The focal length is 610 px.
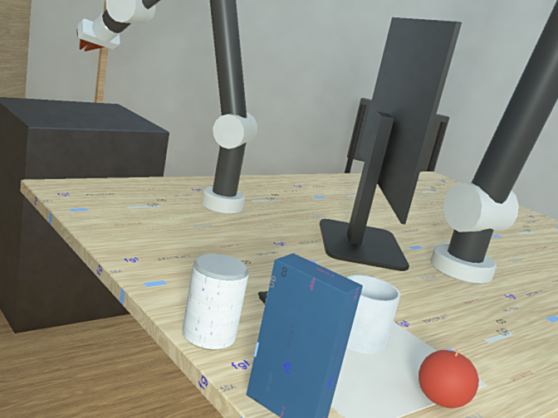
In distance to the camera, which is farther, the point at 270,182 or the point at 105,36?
the point at 270,182

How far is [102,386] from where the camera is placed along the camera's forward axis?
1.834m

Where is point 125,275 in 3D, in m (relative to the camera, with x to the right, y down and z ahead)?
(-0.242, 0.106, 0.953)

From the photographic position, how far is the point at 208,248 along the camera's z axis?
44.25 inches

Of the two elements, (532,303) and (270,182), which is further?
(270,182)

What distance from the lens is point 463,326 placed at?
102.7 cm

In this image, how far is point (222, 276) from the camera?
76.6 centimetres

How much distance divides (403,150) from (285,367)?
53.0 cm

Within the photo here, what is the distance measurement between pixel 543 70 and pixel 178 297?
737mm

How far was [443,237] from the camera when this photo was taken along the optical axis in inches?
57.92

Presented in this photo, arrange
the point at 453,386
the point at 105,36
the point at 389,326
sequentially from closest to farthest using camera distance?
the point at 453,386 < the point at 389,326 < the point at 105,36

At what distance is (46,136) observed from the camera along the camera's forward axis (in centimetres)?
182.4

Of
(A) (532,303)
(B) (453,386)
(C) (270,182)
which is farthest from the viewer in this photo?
(C) (270,182)

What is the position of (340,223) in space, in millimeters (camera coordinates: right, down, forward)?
(140, 33, 1386)

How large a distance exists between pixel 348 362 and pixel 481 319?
341 millimetres

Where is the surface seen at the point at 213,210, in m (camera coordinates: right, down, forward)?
(-0.141, 0.003, 1.316)

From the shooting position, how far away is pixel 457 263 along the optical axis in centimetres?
121.6

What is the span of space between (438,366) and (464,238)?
511mm

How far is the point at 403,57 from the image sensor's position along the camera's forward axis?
47.77 inches

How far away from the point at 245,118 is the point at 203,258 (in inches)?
21.63

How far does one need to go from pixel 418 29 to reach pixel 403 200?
34.4 cm

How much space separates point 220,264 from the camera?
0.798m
